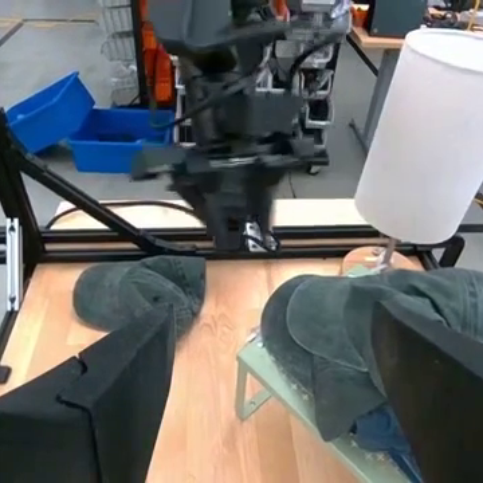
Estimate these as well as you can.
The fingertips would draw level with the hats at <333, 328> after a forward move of 0.284 metres.
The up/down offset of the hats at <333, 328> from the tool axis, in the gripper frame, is 0.178 metres down.
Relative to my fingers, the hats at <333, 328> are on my right.
